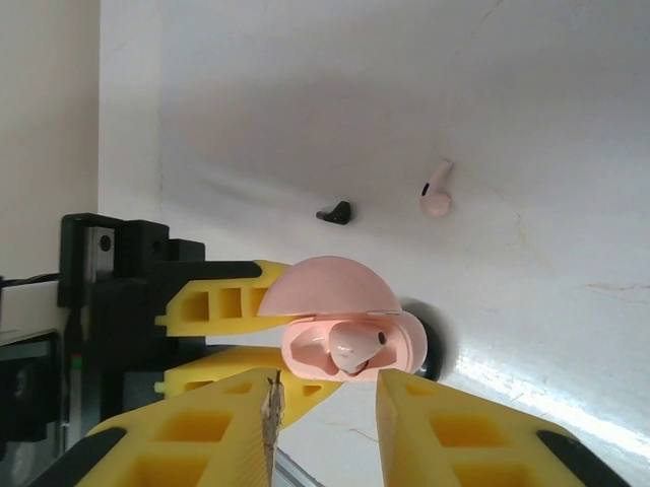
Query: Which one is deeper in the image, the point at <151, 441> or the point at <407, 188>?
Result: The point at <407, 188>.
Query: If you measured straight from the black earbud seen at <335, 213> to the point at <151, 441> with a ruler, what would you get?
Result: Roughly 8.7 inches.
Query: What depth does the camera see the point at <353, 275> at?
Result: Roughly 4.5 inches.
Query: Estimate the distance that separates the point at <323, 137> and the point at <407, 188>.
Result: Roughly 3.1 inches.
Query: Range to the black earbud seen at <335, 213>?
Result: Roughly 10.7 inches.
